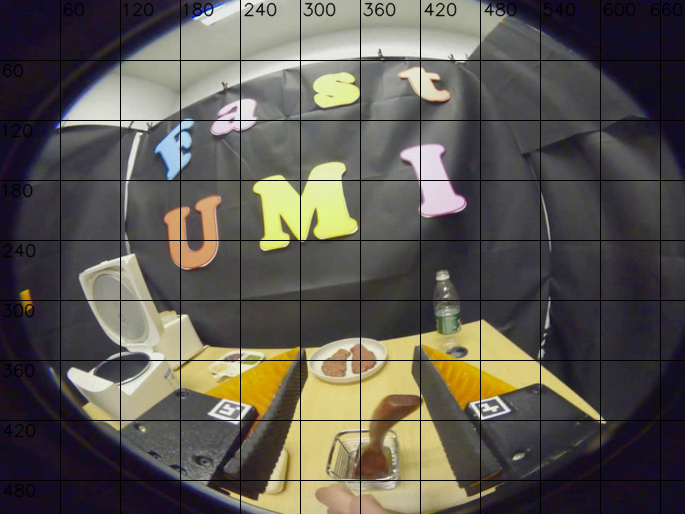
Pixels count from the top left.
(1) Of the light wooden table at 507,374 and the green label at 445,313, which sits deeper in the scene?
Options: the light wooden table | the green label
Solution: the green label
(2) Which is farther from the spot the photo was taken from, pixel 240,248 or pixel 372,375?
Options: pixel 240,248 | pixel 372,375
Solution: pixel 240,248
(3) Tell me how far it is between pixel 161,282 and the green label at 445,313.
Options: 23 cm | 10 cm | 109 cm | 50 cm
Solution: 109 cm
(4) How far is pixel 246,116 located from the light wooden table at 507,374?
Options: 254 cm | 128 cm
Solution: 128 cm
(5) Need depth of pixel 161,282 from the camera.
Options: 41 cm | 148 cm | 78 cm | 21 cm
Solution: 78 cm
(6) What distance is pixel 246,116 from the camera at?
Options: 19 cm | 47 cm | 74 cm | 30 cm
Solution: 74 cm
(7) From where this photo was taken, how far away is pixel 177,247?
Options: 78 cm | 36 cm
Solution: 78 cm
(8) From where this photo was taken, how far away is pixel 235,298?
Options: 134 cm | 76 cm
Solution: 76 cm
